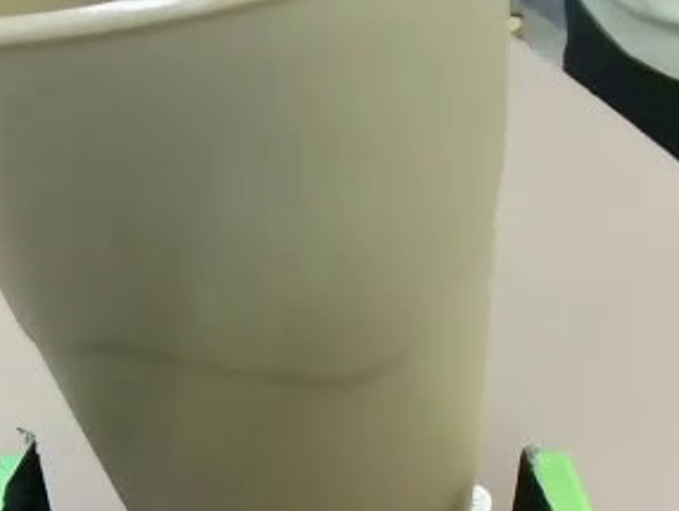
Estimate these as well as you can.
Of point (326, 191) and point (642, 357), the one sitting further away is point (642, 357).
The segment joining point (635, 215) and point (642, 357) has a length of 73 mm.
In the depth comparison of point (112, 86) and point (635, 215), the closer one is point (112, 86).
